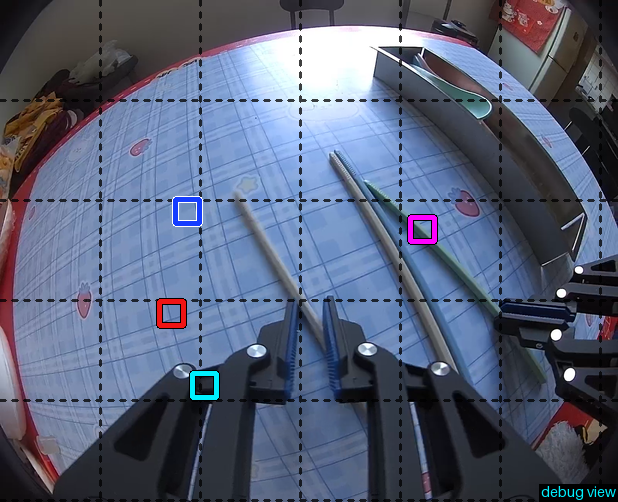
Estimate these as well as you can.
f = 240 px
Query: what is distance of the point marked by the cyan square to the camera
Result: 0.065 m
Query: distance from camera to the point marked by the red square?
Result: 0.130 m
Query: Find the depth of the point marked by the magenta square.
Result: 0.143 m
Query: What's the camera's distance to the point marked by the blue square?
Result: 0.156 m
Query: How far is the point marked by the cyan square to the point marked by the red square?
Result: 0.083 m
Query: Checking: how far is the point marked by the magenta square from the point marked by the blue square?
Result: 0.163 m
